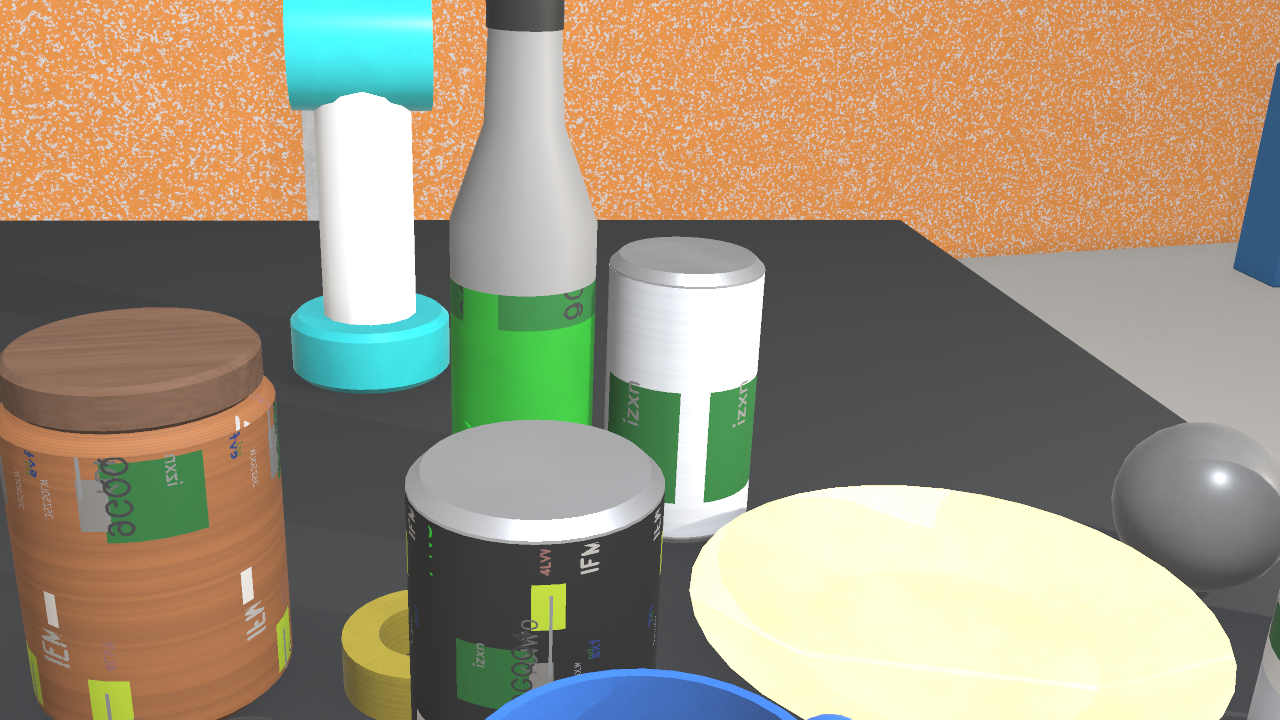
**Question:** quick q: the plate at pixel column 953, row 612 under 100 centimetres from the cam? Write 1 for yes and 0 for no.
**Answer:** 1

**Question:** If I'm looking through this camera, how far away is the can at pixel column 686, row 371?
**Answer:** about 50.8 centimetres

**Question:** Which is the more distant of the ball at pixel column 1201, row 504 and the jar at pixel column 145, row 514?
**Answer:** the ball

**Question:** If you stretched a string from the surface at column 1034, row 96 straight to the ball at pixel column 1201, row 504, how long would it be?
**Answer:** about 310.7 centimetres

